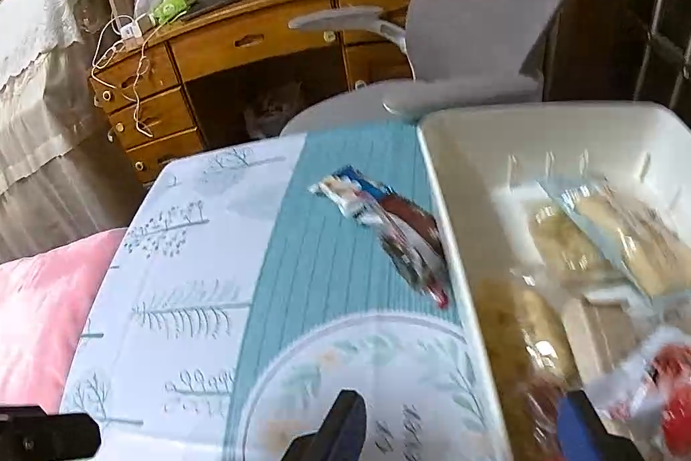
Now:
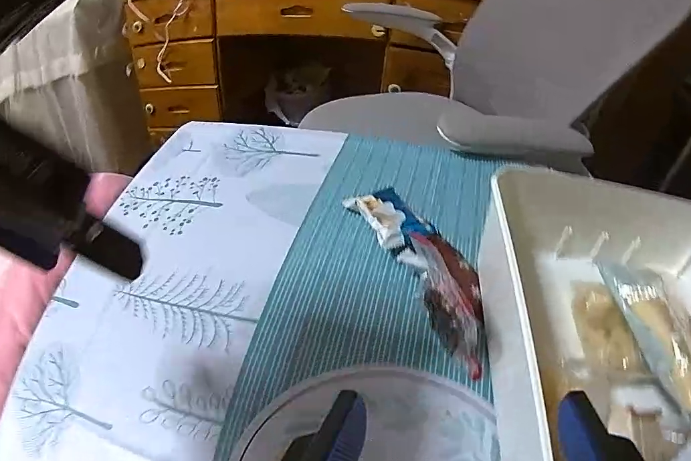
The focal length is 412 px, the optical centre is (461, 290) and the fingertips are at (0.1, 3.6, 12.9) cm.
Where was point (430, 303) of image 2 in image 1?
[387, 249]
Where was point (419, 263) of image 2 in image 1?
[378, 221]
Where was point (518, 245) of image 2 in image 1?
[451, 182]
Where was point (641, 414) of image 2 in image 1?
[598, 304]
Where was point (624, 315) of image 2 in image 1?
[572, 220]
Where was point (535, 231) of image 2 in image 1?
[478, 168]
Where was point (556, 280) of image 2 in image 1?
[512, 207]
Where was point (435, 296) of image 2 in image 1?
[389, 241]
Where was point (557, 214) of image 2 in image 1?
[494, 147]
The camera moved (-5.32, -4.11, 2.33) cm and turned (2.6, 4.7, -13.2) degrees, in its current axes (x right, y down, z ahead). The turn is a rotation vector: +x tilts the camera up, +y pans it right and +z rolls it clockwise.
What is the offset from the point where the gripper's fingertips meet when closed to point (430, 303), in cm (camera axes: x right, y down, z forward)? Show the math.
In image 1: (387, 249)
Lens distortion: small
With the camera's turn undone = (387, 249) rotated by (-2.6, -4.7, 13.2) degrees = (362, 247)
Shift in x = 362 - 430 = -68 px
Pixels from centre = 362 - 461 = -99 px
Depth = (focal length * move right - pixels from centre * move ahead) / shift = (412 * (-5.32) - (-99) * 2.33) / (-68) = (-2191.84 - (-230.67)) / (-68) = -1961.17 / (-68) = 28.8 cm
Right of the camera = (x - centre x) * depth / focal length = (430 - 461) * 28.8 / 412 = -2.2 cm
Down from the camera = (y - centre y) * depth / focal length = (303 - 290) * 28.8 / 412 = 0.9 cm
Offset = (right, down, depth) - fingertips = (-2.2, 0.9, 28.8) - (0.1, 3.6, 12.9) = (-2.3, -2.7, 15.9) cm
Is that point where the fingertips would close? no
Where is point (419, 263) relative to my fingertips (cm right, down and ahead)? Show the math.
In image 1: (378, 221)
Lens distortion: small
With the camera's turn undone = (378, 221) rotated by (-2.6, -4.7, 13.2) degrees = (359, 218)
Shift in x = 359 - 419 = -60 px
Pixels from centre = 359 - 461 = -102 px
Depth = (focal length * move right - pixels from centre * move ahead) / shift = (412 * (-5.32) - (-102) * 2.33) / (-60) = (-2191.84 - (-237.66)) / (-60) = -1954.18 / (-60) = 32.6 cm
Right of the camera = (x - centre x) * depth / focal length = (419 - 461) * 32.6 / 412 = -3.3 cm
Down from the camera = (y - centre y) * depth / focal length = (263 - 290) * 32.6 / 412 = -2.1 cm
Offset = (right, down, depth) - fingertips = (-3.3, -2.1, 32.6) - (0.1, 3.6, 12.9) = (-3.4, -5.7, 19.7) cm
Is that point where the fingertips would close? no
